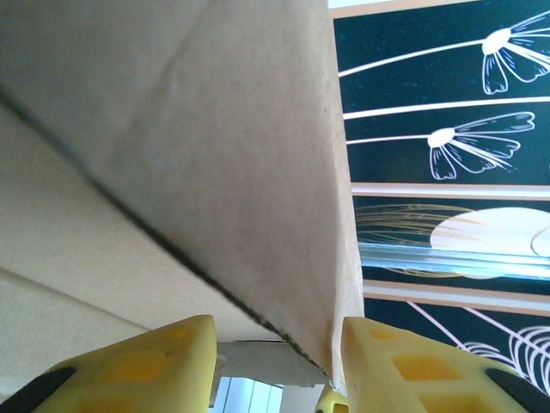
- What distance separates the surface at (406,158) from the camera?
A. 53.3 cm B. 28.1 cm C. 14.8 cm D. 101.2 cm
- A
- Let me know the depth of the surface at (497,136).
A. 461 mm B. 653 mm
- A
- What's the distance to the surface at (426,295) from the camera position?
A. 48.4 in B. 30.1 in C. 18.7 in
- B
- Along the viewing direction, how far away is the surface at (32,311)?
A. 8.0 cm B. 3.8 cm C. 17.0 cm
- C
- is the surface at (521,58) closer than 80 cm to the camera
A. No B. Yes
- B
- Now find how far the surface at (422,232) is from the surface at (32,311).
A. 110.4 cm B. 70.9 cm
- B
